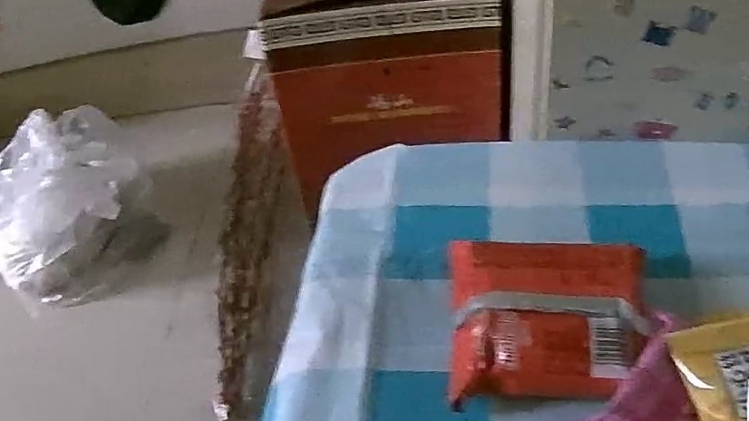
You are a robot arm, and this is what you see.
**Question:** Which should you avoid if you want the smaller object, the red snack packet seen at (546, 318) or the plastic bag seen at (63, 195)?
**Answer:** the plastic bag

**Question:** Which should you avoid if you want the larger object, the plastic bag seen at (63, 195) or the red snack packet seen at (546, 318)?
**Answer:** the red snack packet

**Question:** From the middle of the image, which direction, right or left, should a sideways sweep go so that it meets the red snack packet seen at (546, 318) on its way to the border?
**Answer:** right

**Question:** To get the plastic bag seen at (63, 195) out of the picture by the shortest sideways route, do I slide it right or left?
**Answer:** left

